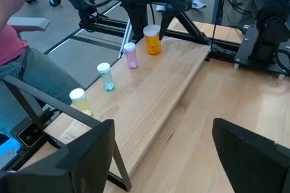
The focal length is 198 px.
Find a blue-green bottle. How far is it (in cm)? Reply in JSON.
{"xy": [105, 76], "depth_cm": 41.7}
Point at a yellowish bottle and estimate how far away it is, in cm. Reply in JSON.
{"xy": [77, 100], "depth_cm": 35.6}
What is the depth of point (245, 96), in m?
0.460
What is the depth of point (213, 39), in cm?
54.0
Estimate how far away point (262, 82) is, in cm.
48.4
